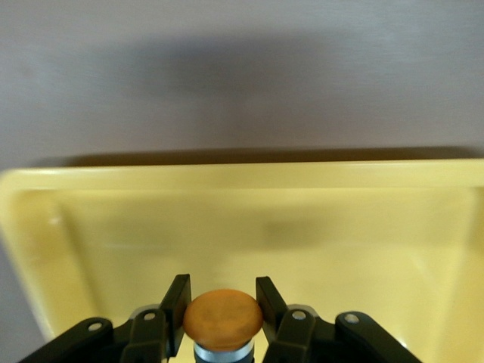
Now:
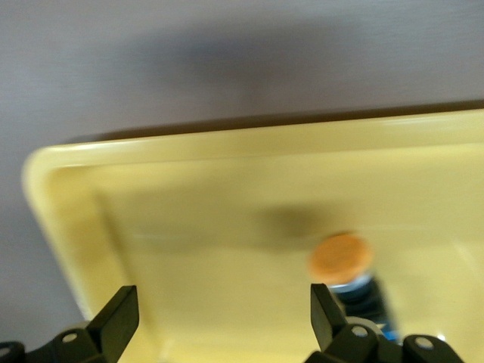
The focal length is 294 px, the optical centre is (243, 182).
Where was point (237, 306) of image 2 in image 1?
hidden
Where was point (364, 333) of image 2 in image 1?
on the gripper
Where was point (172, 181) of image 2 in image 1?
[145, 207]
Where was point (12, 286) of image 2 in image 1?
out of view
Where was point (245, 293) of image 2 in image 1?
hidden
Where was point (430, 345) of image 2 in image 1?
on the gripper
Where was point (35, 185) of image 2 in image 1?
out of view
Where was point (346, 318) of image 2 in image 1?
on the gripper
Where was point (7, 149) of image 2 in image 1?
out of view
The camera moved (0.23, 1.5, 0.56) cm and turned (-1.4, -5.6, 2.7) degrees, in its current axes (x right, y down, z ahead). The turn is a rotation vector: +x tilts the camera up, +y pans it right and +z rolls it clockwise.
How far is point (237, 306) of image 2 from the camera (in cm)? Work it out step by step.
Match in image 1: hidden, so can't triangulate
Estimated depth ≈ 24.1 cm
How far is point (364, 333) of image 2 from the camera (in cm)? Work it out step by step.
Match in image 1: it moves with the camera, so can't triangulate
Estimated depth ≈ 10.1 cm
